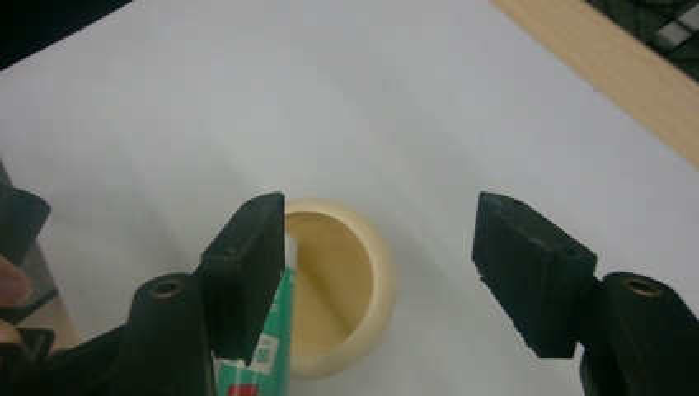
Q: Along the viewing direction, how far away is the cream bowl at pixel (347, 286), in mm?
A: 286
Q: If you stretched a string from the cream bowl at pixel (347, 286) straight to point (244, 116), how long would it be, in mm?
A: 189
Q: Say whether point (483, 165) sits closer to the lens than point (426, 358) does. Return a boolean.
A: False
Q: What is the direct line distance between point (254, 160) and point (497, 104), in mm?
A: 231
Q: What's the range from the camera to point (244, 116), in mm?
A: 347
Q: For this image, is point (254, 160) less than 160 millimetres away from the camera? Return a boolean.
A: False
Q: Given 200 millimetres, is point (497, 104) nearer the camera than that? Return a boolean.
A: False
Q: Not the pixel distance, the real one: how far is point (228, 116) from point (643, 157), in mm?
A: 377
